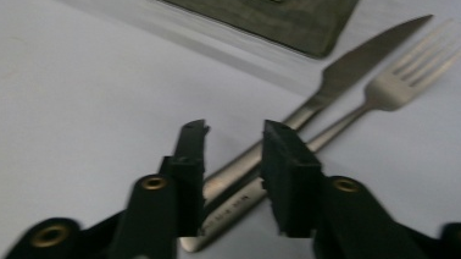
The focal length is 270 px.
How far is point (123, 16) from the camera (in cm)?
19.8
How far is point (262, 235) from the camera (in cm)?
12.6
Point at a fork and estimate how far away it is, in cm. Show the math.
Location: (405, 80)
Opposite edges: (375, 78), (399, 106)
Apparent size = √((399 - 375)² + (106 - 78)²) = 37 px
Real size ≈ 2.0 cm
Depth = focal length × real size / apparent size = 270 × 2.0 / 37 = 14.6 cm
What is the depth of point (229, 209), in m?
0.128
